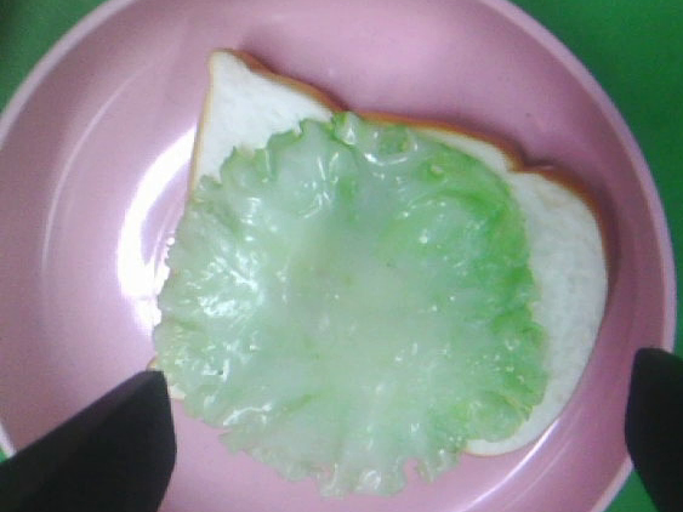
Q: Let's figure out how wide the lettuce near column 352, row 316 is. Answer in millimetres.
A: 112 mm.
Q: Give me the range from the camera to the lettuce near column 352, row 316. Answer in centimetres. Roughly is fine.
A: 18 cm.
